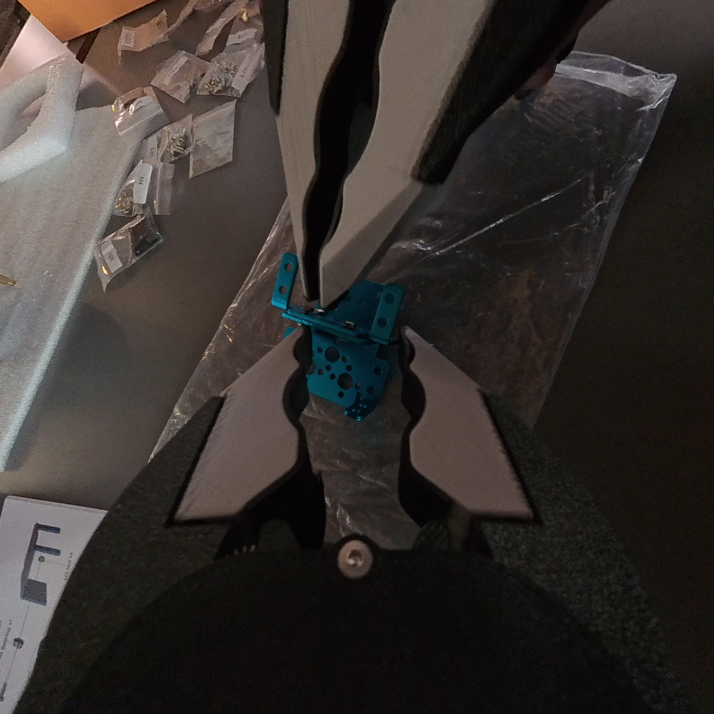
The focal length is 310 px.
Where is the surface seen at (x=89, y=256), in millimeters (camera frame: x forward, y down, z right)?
(244, -79, -209)

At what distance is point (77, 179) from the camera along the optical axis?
0.270m

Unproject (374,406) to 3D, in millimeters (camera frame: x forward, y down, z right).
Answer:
(149, 23, 9)

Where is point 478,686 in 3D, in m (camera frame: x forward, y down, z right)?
(0.039, 0.042, 0.015)

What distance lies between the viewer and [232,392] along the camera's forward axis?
0.094 metres

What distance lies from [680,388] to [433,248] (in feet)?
0.388

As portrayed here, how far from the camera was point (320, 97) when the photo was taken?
94 mm

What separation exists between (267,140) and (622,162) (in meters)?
0.211

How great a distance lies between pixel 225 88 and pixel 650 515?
1.208ft

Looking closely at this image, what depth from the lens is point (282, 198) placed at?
20.3 cm

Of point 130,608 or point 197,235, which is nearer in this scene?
point 130,608

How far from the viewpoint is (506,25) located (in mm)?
65

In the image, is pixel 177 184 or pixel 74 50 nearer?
pixel 177 184

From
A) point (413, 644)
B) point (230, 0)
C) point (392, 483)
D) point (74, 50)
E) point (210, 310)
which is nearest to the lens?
point (413, 644)

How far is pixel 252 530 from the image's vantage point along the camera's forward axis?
0.065 meters

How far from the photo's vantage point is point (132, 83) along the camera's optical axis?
0.292 m

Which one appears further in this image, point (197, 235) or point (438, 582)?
point (197, 235)

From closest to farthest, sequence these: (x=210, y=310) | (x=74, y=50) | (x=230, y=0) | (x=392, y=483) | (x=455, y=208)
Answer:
(x=392, y=483) → (x=455, y=208) → (x=210, y=310) → (x=230, y=0) → (x=74, y=50)

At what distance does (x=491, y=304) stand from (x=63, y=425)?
0.279 metres

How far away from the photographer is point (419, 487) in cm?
7.0

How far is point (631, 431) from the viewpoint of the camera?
12.0cm

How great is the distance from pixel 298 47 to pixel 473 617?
143mm

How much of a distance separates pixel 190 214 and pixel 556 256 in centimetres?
23.4
